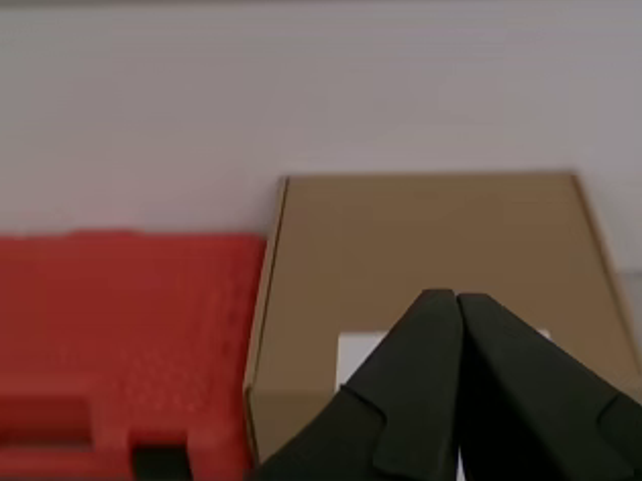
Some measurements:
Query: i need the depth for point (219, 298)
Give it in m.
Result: ~0.561 m
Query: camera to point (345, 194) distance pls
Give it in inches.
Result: ~22.8 in
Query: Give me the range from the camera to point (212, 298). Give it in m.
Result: ~0.562 m
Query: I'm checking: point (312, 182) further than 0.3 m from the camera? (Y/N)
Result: Y
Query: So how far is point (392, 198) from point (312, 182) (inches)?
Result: ~2.5 in
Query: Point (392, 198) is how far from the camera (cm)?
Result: ~57.0 cm
